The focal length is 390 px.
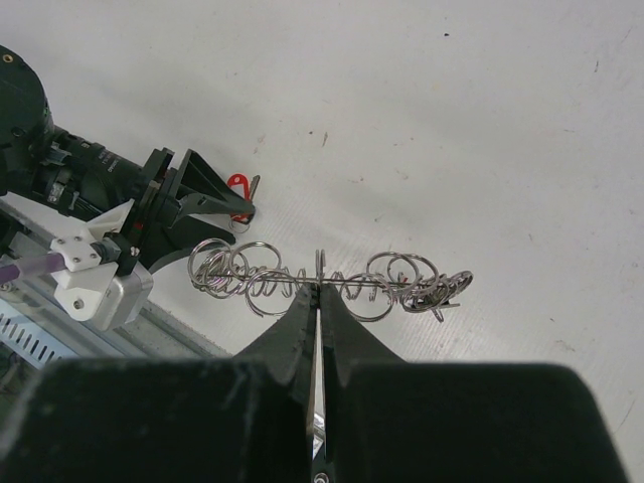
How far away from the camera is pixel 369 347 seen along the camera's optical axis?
0.086 metres

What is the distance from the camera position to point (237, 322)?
38.6cm

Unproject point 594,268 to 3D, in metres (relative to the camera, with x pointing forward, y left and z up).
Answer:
(0.342, -0.239, -0.021)

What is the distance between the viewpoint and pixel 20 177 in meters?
0.251

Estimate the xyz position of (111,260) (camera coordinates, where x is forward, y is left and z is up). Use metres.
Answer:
(0.225, 0.123, -0.009)

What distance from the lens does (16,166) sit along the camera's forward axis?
238 mm

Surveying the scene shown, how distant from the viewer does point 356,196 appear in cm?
38.3

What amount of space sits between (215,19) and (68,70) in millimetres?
187

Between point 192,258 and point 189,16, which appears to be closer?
point 192,258

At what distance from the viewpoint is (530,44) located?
376 millimetres

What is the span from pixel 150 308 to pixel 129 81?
0.258 m

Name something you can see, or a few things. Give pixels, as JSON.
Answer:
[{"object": "keyring", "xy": [239, 185]}]

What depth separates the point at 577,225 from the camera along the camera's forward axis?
0.348m

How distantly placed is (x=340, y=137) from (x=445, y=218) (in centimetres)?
13.1

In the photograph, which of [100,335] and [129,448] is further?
[100,335]

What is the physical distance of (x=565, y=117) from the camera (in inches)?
14.25

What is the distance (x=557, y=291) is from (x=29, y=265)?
385 millimetres

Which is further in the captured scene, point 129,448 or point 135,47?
point 135,47
